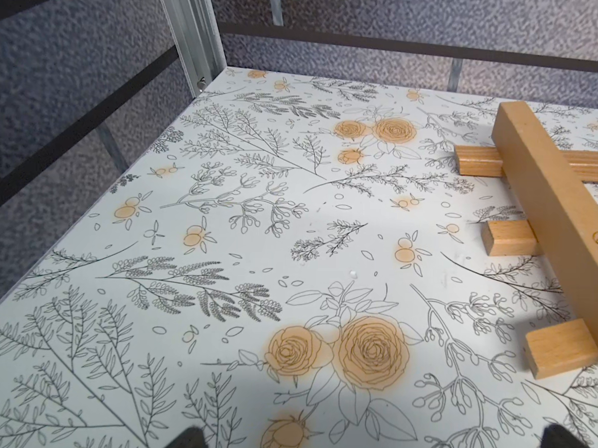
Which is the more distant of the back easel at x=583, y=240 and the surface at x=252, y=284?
the surface at x=252, y=284
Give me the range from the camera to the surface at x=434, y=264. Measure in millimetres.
207 mm, roughly.
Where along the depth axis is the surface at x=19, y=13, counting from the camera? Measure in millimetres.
Somewhere near 290 mm.
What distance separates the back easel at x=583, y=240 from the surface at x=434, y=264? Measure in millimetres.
The distance is about 83 mm.
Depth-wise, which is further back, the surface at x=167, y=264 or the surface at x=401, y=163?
It would be the surface at x=401, y=163.
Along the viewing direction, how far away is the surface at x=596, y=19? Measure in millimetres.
Roughly 288 mm.
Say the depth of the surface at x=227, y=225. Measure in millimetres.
Maybe 253 mm.
